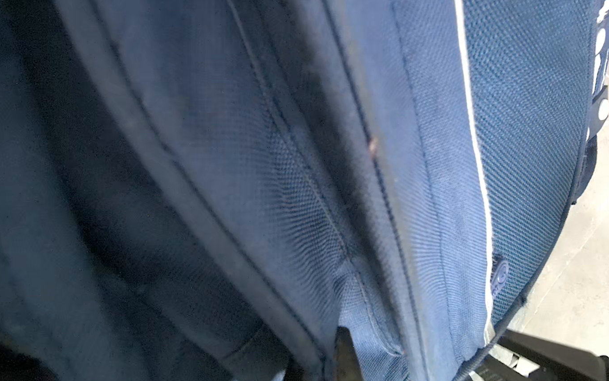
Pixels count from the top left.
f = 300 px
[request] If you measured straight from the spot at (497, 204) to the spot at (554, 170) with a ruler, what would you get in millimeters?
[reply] A string stretched from the spot at (497, 204) to the spot at (554, 170) would measure 43 millimetres.
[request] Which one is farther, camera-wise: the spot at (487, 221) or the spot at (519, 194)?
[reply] Seen from the camera, of the spot at (487, 221) and the spot at (519, 194) the further one is the spot at (519, 194).
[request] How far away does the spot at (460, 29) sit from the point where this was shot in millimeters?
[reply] Relative to the camera, the spot at (460, 29) sits at a depth of 68 millimetres.
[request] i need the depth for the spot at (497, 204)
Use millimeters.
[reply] The z-distance from the camera to the spot at (497, 204) is 124 millimetres.
